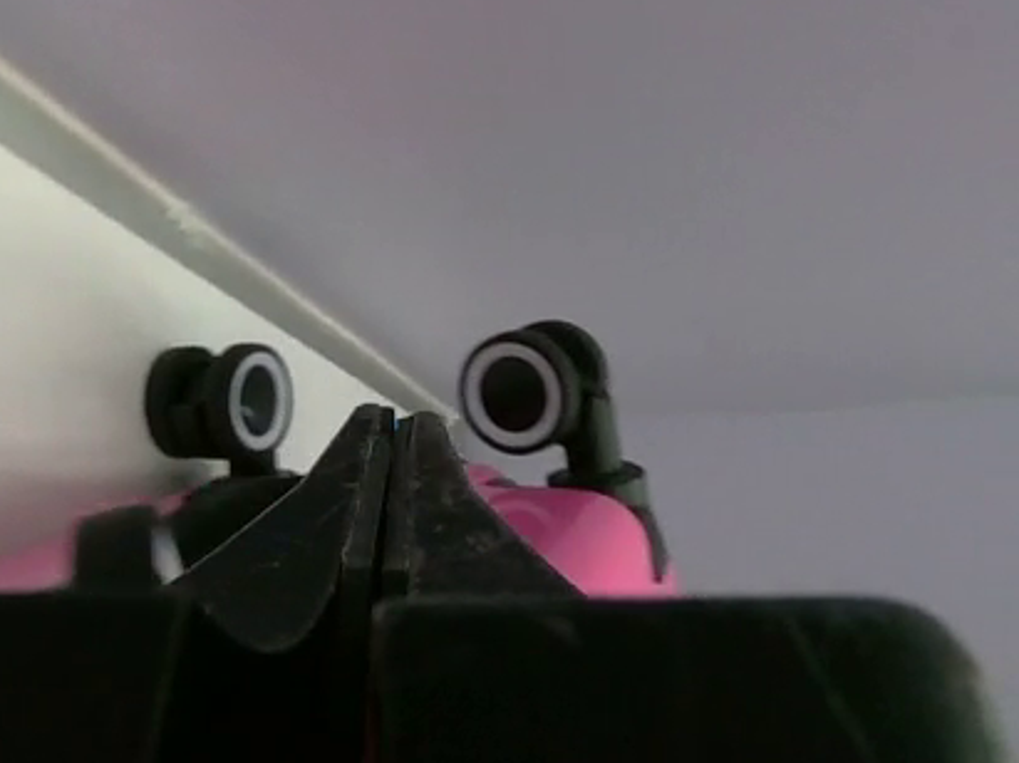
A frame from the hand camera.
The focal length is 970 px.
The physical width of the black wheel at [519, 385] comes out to 5.0 cm.
